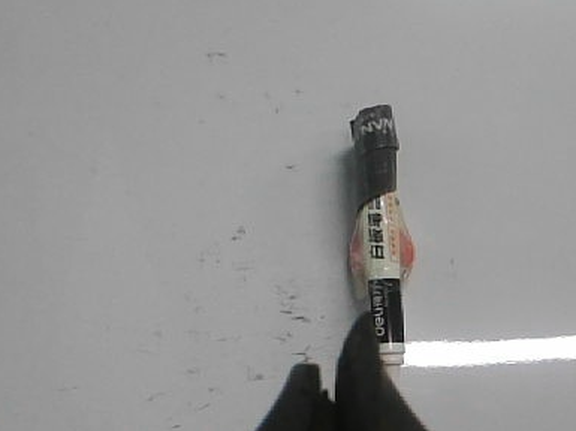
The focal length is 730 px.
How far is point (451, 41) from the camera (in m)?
0.366
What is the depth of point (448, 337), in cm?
33.6
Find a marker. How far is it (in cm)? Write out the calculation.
Location: (380, 244)
Edges: (353, 234), (409, 234)
Apparent size = 409 - 353 = 56 px
Actual size ≈ 2.5 cm
Distance = focal length · actual size / apparent size = 730 · 2.5 / 56 = 32.6 cm
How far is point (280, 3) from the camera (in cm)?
37.1
